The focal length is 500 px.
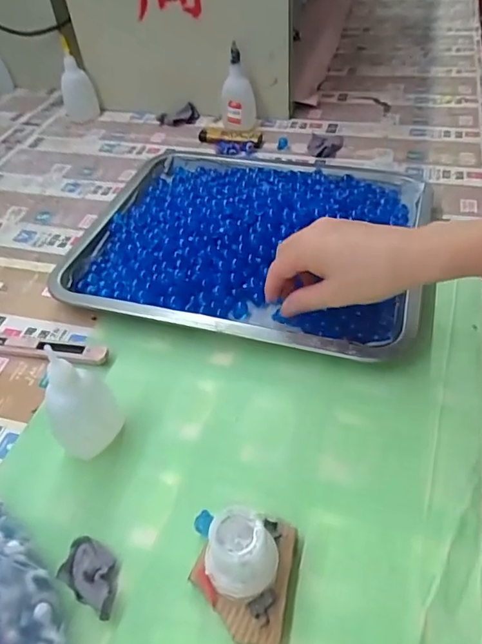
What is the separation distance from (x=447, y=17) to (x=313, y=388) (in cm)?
90.0

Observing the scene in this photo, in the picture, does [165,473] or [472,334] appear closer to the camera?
[165,473]

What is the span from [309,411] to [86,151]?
0.492 m

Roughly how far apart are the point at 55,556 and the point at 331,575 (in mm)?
158

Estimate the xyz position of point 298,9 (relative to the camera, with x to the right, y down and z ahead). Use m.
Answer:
(0.106, -0.576, 0.918)

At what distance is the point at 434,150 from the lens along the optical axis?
588mm

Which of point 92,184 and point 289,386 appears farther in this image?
point 92,184

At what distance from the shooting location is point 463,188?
20.71 inches

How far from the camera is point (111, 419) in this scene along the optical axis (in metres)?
0.324

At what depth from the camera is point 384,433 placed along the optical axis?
334mm

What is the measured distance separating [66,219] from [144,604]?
0.403 metres

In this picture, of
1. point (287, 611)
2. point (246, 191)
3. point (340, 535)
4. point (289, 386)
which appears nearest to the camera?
point (287, 611)

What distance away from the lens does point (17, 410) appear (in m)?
0.370

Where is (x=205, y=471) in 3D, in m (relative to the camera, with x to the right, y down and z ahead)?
(-0.023, 0.096, 0.322)

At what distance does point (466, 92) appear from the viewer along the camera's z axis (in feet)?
2.245

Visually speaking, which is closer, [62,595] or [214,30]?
[62,595]

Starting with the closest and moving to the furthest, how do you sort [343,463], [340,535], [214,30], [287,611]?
1. [287,611]
2. [340,535]
3. [343,463]
4. [214,30]

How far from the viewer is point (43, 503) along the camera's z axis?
0.315 meters

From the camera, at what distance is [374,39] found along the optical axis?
0.880m

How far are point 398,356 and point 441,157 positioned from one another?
32.7 cm

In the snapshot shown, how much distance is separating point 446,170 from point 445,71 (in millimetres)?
293

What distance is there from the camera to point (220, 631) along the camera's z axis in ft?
0.840

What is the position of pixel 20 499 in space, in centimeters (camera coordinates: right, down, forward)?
(-14.0, 11.3, 31.8)
